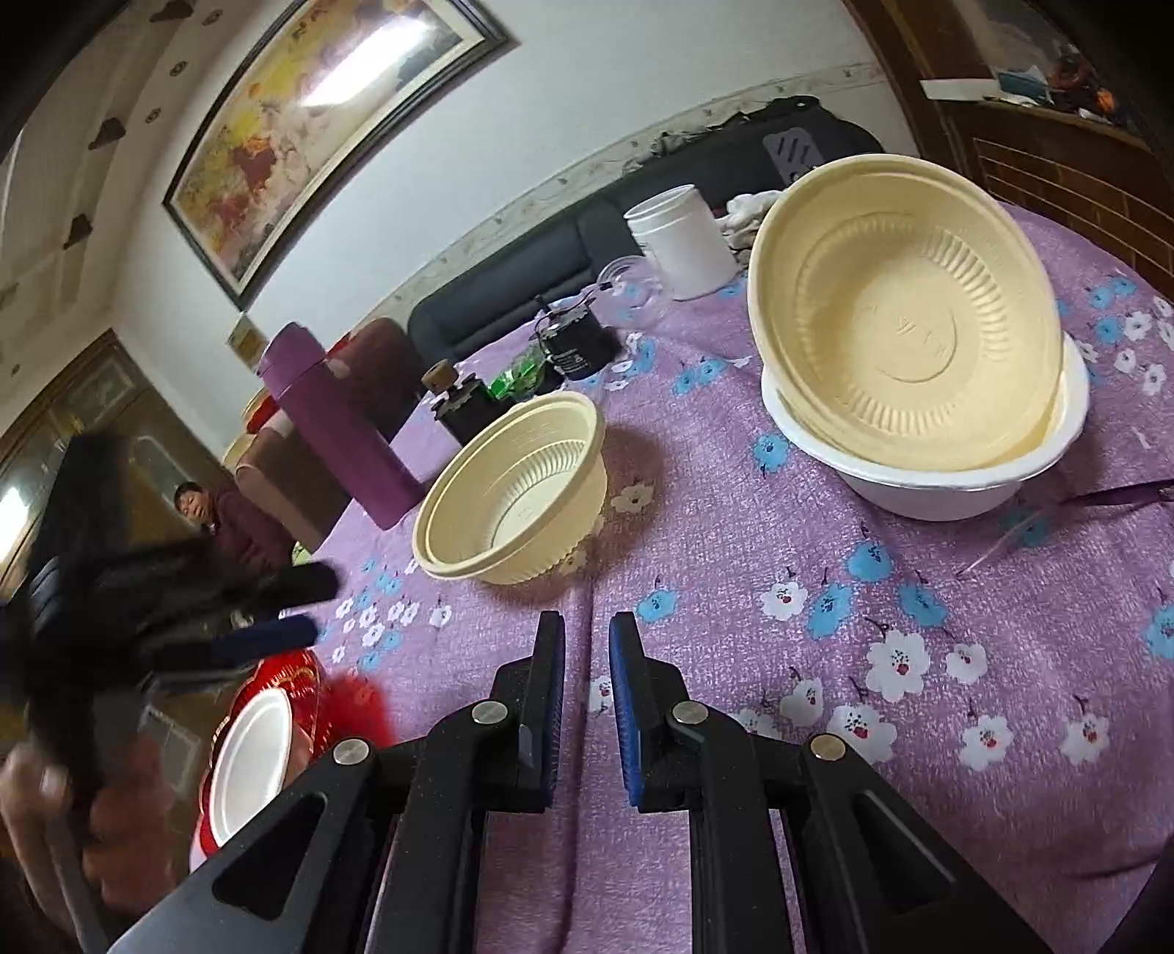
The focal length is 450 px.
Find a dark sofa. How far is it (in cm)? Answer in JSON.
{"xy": [513, 265], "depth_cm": 141.0}
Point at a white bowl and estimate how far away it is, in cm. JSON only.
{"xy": [932, 483], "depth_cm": 10.5}
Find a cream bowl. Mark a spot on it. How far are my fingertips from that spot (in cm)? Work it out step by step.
Where the fingertips would meet: at (583, 629), depth ~ 12.9 cm
Cream bowl: at (513, 492), depth ~ 34.1 cm
Forward = object depth - fingertip depth = 34.1 - 12.9 = 21.2 cm
Right of the fingertips ~ -5.2 cm
Down from the fingertips ~ -4.7 cm
Total distance = sqrt(forward**2 + right**2 + down**2) = sqrt(21.2**2 + (-5.2)**2 + (-4.7)**2) = 22.3 cm
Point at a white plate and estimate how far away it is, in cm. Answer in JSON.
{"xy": [245, 764], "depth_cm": 23.4}
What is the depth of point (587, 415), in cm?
27.2
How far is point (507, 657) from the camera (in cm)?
23.2
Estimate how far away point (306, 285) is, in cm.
172.3
